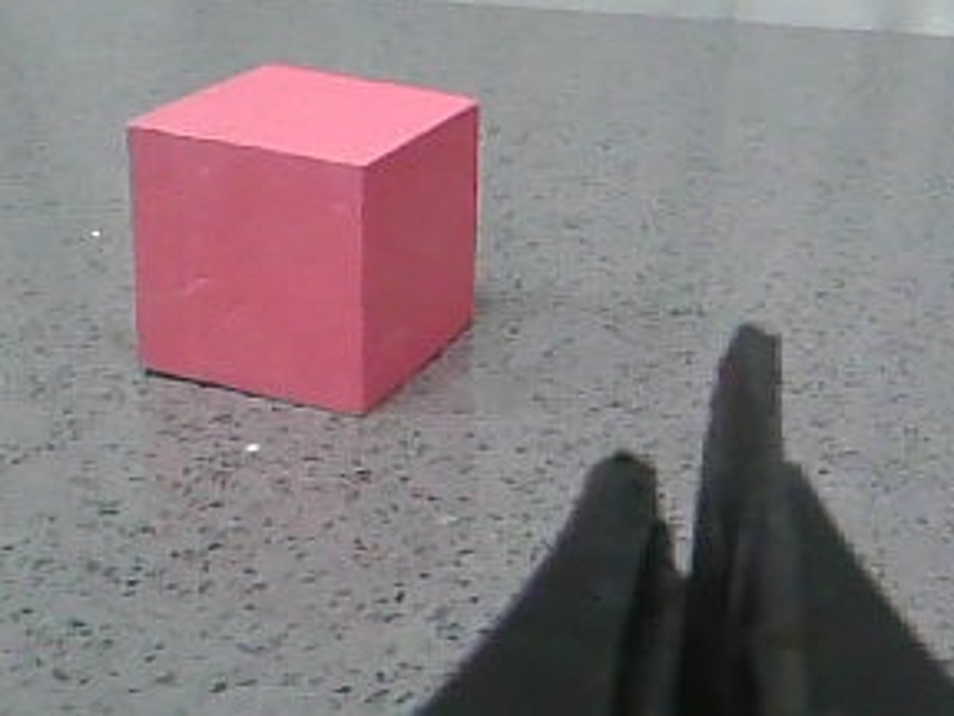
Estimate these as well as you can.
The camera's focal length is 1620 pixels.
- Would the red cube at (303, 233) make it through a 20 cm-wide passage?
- yes
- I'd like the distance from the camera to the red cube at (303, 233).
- roughly 35.8 cm
